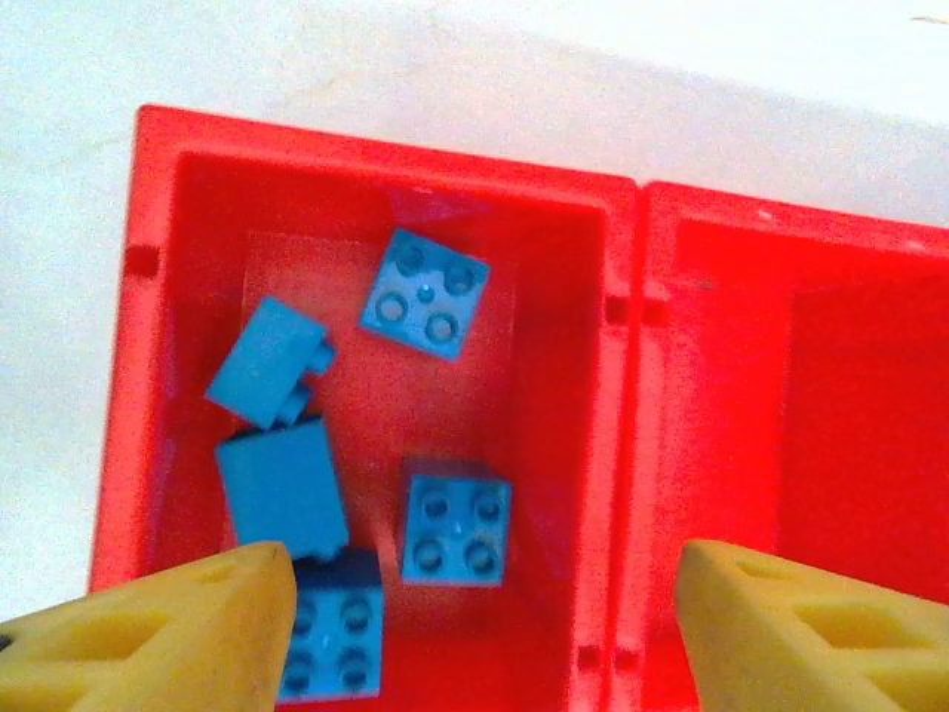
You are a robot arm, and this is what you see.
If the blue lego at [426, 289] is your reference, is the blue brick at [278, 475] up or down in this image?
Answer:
down
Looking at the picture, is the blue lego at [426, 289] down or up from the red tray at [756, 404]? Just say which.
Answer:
up
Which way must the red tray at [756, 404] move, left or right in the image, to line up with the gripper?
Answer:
left
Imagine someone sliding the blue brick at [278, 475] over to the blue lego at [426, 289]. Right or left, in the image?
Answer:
right
